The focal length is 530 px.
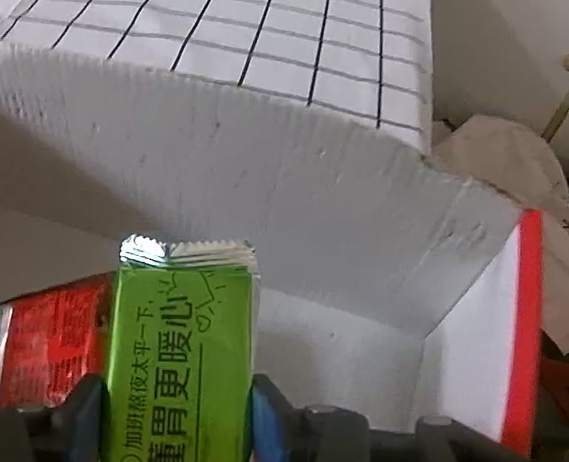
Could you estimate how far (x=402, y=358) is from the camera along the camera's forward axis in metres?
0.246

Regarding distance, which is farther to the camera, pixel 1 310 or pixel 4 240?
pixel 4 240

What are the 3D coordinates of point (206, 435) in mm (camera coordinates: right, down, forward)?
(-18, 49, 121)

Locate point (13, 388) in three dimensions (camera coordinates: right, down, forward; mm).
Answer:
(-96, 57, 168)

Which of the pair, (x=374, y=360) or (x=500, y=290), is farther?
(x=374, y=360)

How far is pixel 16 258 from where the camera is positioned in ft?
0.800

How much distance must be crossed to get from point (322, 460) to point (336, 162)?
12.5cm

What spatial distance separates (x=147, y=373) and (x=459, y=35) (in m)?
0.657

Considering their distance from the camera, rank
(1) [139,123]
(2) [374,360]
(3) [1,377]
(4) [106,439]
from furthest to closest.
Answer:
(2) [374,360] > (1) [139,123] > (3) [1,377] > (4) [106,439]

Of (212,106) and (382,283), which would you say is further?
(382,283)

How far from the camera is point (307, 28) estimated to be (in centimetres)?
39.7

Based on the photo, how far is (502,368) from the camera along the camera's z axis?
149mm

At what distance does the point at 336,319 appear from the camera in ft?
0.827

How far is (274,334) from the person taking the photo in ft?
0.802

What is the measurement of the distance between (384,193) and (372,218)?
14 mm

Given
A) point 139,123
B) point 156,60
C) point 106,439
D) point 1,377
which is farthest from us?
point 156,60

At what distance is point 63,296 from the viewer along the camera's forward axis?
7.39 inches

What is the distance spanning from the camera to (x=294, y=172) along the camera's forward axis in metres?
0.196

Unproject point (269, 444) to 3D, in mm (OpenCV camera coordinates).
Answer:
(-2, 44, 104)

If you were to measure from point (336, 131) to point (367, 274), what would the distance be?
75mm

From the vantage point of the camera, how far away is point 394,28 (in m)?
0.419

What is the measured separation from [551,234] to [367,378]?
0.527m

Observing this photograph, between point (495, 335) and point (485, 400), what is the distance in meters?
0.024
